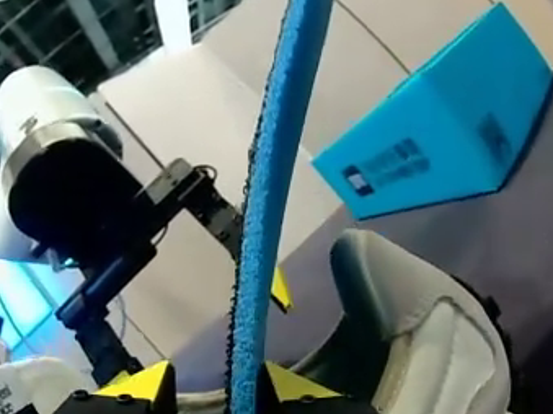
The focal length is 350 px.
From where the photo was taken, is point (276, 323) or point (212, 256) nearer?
point (276, 323)

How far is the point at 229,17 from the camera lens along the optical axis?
1848 millimetres

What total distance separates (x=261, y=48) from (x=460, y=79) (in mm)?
1777

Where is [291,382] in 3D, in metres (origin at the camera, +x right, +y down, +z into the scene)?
(0.006, 0.053, 0.095)

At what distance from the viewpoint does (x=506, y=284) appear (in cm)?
19.6

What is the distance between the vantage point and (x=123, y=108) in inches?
59.78

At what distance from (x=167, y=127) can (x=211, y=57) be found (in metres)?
0.61

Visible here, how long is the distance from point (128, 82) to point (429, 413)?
183.2 centimetres

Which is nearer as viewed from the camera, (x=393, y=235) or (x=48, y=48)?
(x=393, y=235)

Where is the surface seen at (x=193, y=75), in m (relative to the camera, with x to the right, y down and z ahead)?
(-0.437, -0.739, 1.777)

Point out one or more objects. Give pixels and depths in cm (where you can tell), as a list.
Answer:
- shoe (424, 359)
- insole (276, 163): 8.3 cm

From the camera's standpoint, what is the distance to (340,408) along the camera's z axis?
0.08 m

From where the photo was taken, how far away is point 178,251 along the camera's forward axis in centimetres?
156.4

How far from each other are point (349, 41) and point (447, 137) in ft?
5.77

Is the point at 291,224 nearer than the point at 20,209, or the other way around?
the point at 20,209

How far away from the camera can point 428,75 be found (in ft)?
0.98

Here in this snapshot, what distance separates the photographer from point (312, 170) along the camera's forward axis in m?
1.90

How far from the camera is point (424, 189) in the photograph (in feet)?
1.36
